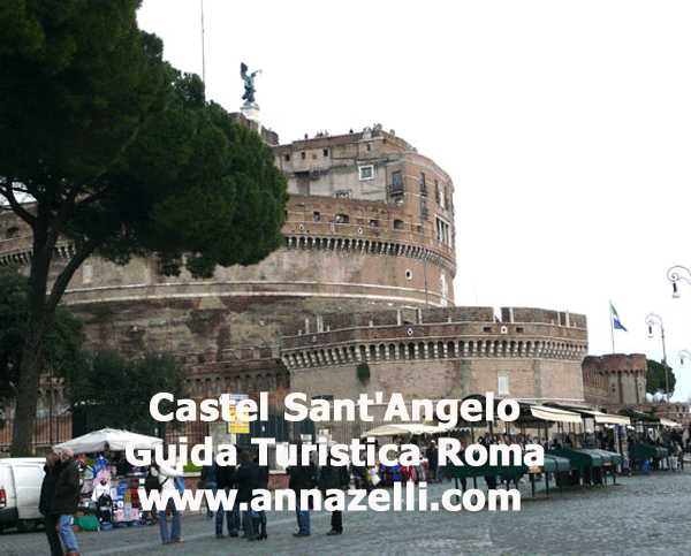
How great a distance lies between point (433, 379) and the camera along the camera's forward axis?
45438 millimetres

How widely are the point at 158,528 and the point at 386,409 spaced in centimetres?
2688

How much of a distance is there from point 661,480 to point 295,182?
47.7 m

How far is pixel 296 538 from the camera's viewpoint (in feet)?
49.0

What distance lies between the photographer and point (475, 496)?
68.5 ft

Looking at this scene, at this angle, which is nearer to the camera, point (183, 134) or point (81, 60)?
point (81, 60)

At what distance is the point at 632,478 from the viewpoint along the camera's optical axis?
89.4 feet

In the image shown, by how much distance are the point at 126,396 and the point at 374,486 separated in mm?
20569

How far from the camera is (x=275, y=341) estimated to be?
5781cm

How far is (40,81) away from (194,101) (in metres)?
8.56

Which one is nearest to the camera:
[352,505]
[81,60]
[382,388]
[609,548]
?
[609,548]

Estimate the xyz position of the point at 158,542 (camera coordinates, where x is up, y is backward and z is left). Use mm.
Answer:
(-3805, -15695, 2689)

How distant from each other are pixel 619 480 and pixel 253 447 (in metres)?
9.49

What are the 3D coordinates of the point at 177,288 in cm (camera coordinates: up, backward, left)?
(-57, -6034, 926)

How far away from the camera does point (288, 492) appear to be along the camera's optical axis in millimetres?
25250

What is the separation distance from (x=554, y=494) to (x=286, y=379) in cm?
2968

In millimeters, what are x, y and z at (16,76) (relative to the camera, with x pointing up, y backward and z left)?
(3220, -17453, 5253)

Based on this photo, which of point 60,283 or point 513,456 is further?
point 60,283

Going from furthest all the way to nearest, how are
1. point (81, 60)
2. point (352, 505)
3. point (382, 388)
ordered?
point (382, 388)
point (352, 505)
point (81, 60)

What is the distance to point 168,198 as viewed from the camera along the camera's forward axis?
2245cm

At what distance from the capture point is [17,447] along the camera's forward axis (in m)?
21.8

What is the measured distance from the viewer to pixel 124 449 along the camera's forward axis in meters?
22.9

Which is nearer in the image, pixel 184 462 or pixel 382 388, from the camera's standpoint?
pixel 184 462
